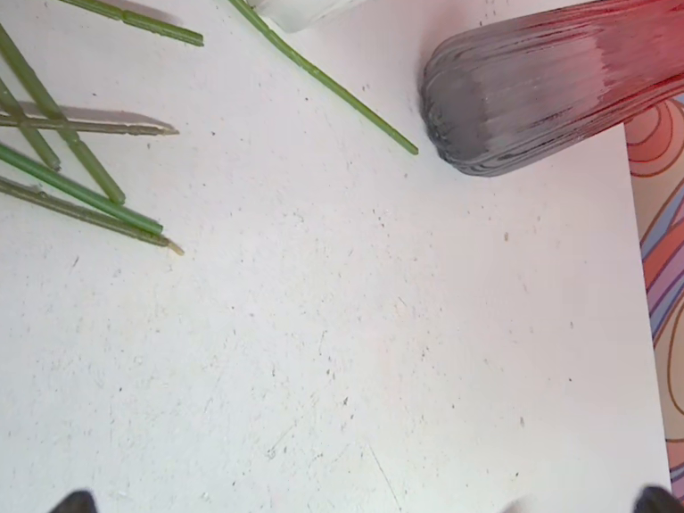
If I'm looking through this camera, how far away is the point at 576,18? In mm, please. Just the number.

356

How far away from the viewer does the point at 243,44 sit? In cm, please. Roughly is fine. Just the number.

32

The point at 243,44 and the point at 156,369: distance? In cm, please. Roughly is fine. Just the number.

16

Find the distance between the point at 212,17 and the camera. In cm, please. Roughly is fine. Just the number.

30

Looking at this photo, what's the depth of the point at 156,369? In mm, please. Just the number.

270

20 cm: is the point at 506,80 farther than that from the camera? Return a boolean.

true

